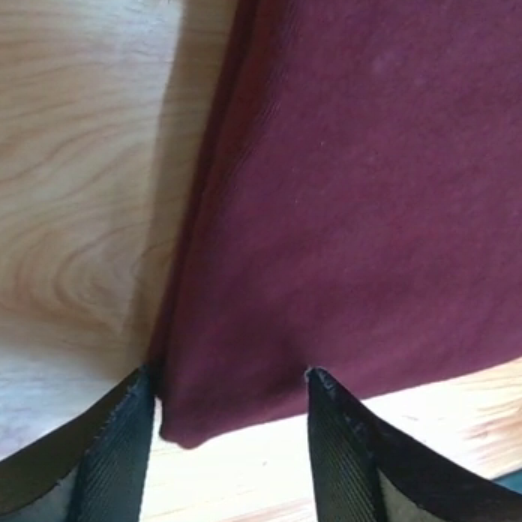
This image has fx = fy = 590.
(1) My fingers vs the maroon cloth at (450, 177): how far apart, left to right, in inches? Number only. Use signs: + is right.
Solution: 2.1
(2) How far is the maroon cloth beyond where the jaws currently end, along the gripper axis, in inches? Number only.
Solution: 1.4
